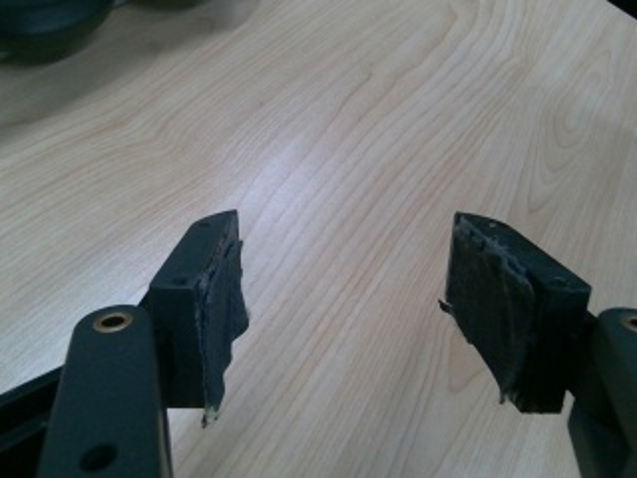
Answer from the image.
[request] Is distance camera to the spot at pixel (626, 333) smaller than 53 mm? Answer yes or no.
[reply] No.
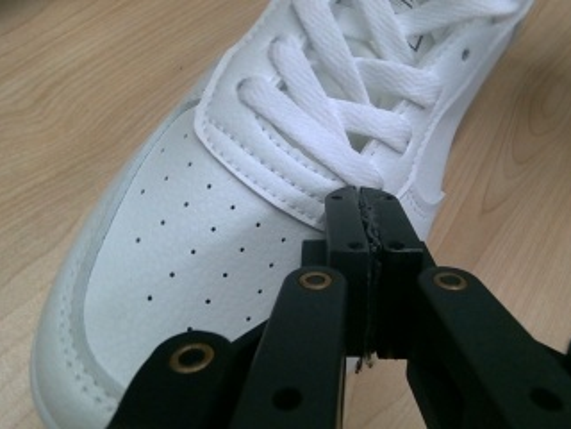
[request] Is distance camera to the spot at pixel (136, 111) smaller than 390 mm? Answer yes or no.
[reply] Yes.
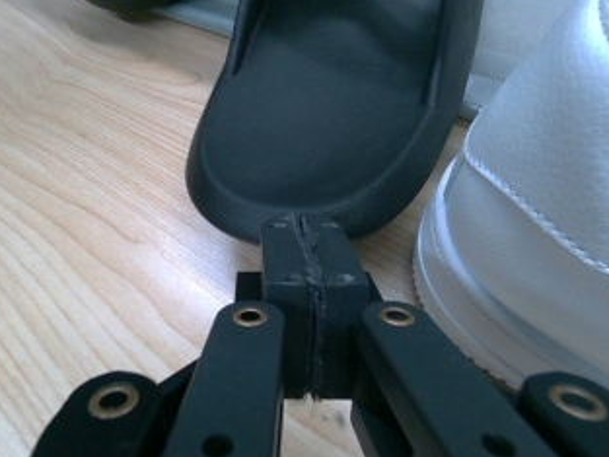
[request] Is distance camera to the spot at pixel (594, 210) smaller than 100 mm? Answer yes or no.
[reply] Yes.
